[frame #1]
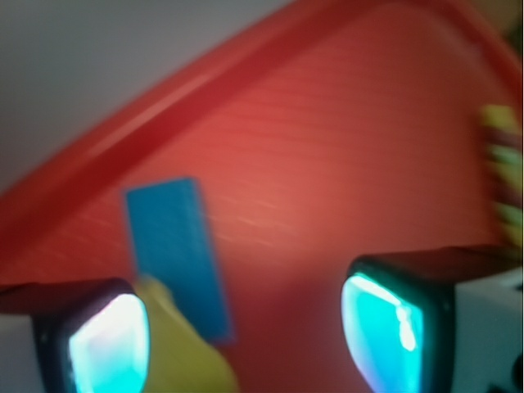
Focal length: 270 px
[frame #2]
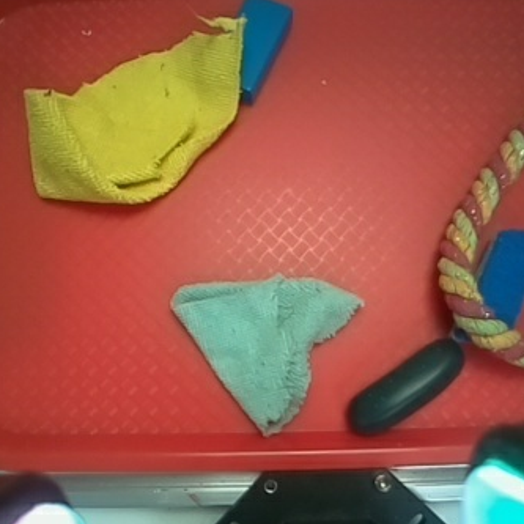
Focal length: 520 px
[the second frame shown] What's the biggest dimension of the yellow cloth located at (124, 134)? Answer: I'd say 12.5 cm.
